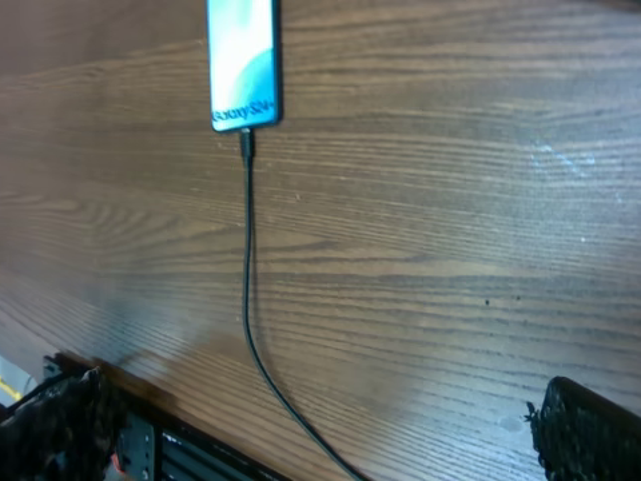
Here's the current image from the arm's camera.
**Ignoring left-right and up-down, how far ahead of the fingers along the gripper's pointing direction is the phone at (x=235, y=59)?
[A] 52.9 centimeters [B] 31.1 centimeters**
[B]

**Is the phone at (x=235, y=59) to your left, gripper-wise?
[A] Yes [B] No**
[A]

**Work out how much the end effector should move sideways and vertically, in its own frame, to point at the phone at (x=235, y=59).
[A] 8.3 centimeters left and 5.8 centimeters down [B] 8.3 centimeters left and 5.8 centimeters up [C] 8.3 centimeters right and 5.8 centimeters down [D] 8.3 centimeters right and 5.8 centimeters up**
[B]

